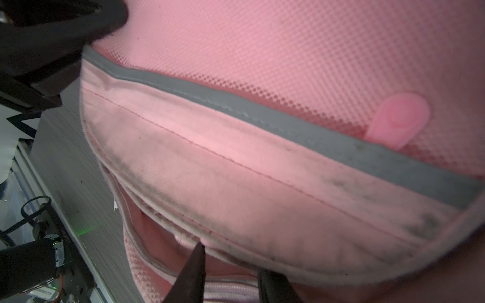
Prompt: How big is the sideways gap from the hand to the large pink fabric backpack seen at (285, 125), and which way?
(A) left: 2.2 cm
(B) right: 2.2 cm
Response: (B)

